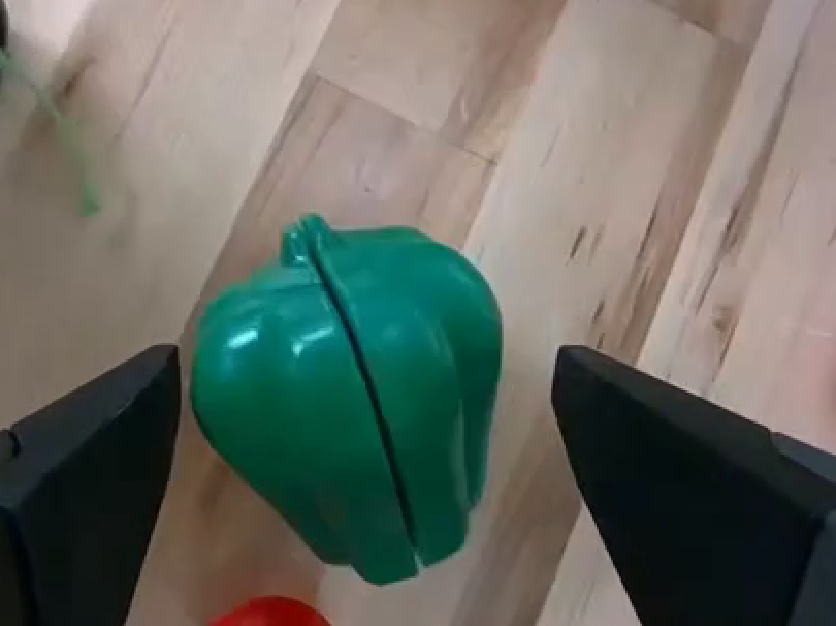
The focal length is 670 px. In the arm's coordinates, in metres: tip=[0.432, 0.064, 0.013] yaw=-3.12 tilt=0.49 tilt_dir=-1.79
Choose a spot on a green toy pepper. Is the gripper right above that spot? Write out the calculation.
Green toy pepper: pixel (345, 368)
Spot straight below the gripper: (382, 381)
Gap right in the picture ≈ -0.009 m
Gap up in the picture ≈ 0.002 m
Picture right, in the arm's axes = (cos(yaw), sin(yaw)) = (cos(-3.12), sin(-3.12)) = (-1.000, -0.022)
Picture up, in the arm's axes = (-sin(yaw), cos(yaw)) = (0.022, -1.000)
Move = gap right * picture right + gap up * picture up = -0.009 * (-1.000, -0.022) + 0.002 * (0.022, -1.000) = (0.009, -0.002) m
Target = tip + move = (0.432, 0.064) + (0.009, -0.002) = (0.441, 0.062) m
Length of the move = sqrt(0.009^2 + (-0.002)^2) = 0.009 m
Lined up (within 0.02 m)? 0.009 < 0.02, so yes
